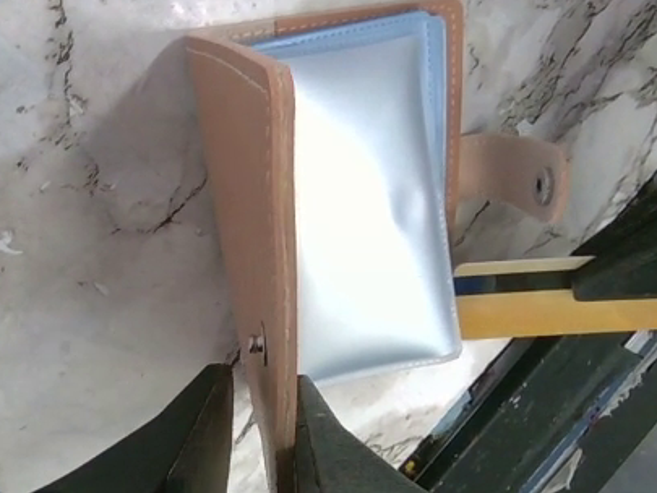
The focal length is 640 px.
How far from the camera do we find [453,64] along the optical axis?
0.19 metres

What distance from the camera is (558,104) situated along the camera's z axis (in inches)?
8.91

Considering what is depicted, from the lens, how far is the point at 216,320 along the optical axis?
17.9 centimetres

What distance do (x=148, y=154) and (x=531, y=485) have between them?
0.834 ft

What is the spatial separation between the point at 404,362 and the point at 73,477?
0.12m

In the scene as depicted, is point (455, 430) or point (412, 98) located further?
point (455, 430)

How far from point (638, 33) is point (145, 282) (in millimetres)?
191

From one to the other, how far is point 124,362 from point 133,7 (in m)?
0.09

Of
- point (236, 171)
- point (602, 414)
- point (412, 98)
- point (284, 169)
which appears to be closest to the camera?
point (284, 169)

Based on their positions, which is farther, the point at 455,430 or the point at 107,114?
the point at 455,430

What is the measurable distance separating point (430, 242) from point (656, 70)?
0.439 feet

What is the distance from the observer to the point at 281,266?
0.11 metres

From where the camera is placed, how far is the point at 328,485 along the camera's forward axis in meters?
0.08

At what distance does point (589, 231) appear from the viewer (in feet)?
0.86

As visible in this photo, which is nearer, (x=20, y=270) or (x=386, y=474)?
(x=386, y=474)

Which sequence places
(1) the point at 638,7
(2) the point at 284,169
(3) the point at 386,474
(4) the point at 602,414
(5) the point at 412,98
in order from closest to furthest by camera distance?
(3) the point at 386,474 < (2) the point at 284,169 < (5) the point at 412,98 < (1) the point at 638,7 < (4) the point at 602,414

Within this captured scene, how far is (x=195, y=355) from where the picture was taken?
0.589 ft

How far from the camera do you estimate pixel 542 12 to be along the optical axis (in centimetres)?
20.8

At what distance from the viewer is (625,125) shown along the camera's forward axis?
0.823 feet

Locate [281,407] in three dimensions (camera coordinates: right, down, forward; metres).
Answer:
(-0.008, 0.029, 0.112)

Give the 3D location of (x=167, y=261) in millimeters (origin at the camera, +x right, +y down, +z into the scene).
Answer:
(-42, 4, 165)

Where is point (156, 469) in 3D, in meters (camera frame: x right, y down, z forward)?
(-0.023, 0.030, 0.083)

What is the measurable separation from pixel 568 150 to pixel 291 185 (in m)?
0.16
